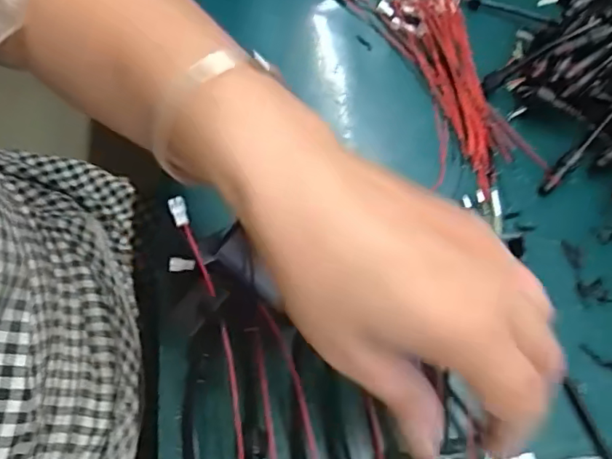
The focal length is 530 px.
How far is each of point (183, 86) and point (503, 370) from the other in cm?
15.7

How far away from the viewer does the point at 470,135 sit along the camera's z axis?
14.25 inches

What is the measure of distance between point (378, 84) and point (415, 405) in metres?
0.27

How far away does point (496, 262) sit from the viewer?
18.6cm

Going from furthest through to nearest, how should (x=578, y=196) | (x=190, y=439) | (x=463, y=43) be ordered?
1. (x=463, y=43)
2. (x=578, y=196)
3. (x=190, y=439)

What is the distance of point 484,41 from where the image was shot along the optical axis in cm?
43.6

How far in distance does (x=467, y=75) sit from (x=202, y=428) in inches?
11.54

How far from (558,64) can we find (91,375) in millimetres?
360

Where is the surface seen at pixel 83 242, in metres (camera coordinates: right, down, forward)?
(-0.160, 0.009, 0.373)

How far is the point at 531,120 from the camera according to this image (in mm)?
376

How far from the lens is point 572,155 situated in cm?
34.2

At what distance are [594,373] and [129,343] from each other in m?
0.28

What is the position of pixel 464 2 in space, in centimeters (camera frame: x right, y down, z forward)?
(12.7, -18.2, 42.5)

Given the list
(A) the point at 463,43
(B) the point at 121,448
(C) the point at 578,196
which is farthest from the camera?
(A) the point at 463,43

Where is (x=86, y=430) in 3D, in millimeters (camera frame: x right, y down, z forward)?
(-125, 115, 299)

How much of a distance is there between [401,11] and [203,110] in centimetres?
26.5

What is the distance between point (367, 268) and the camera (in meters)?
0.17

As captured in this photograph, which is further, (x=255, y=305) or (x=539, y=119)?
(x=539, y=119)

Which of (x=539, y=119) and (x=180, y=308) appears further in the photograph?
(x=539, y=119)

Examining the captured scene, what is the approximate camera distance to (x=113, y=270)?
0.38 metres

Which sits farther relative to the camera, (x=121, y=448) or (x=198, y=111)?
(x=121, y=448)

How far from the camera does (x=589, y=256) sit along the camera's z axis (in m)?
0.34

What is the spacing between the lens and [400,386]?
0.641ft
